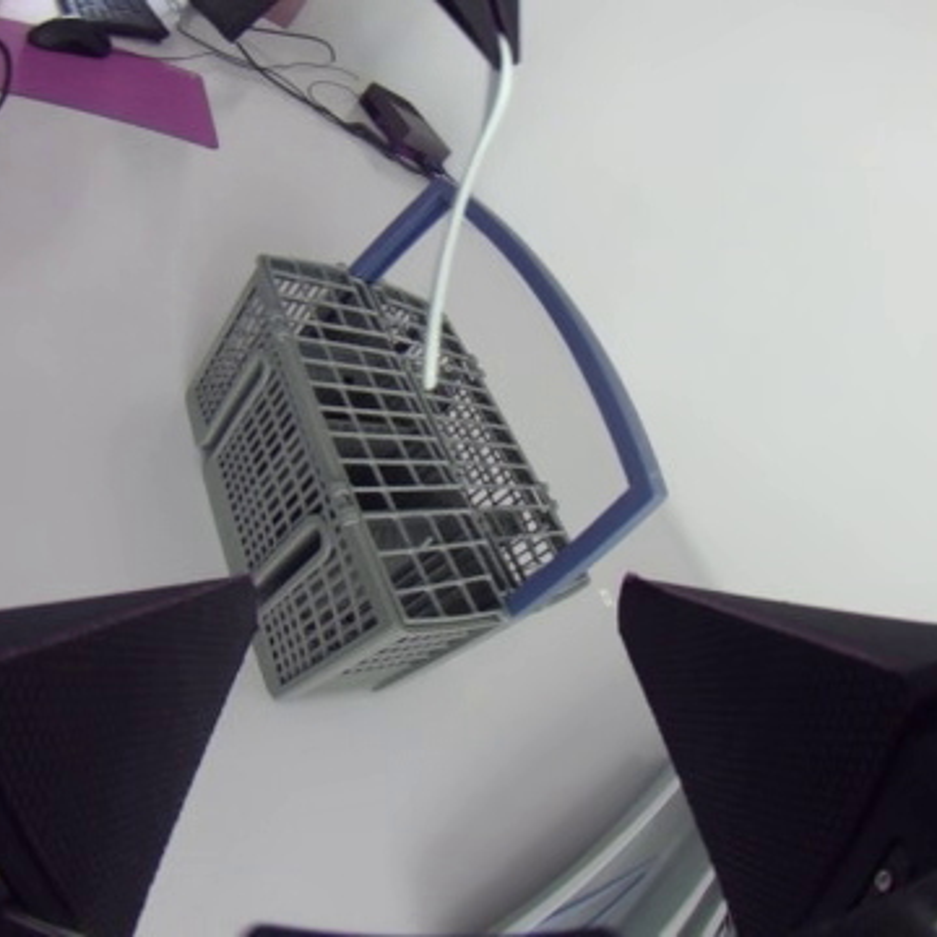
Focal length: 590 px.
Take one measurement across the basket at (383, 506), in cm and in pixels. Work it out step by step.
Physical span ≈ 18.3 cm
Edges: (216, 527), (487, 388)
Apparent span = √((487 - 216)² + (527 - 388)²) = 305 px
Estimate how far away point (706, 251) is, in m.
0.78
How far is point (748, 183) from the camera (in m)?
0.73
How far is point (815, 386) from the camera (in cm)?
66.2
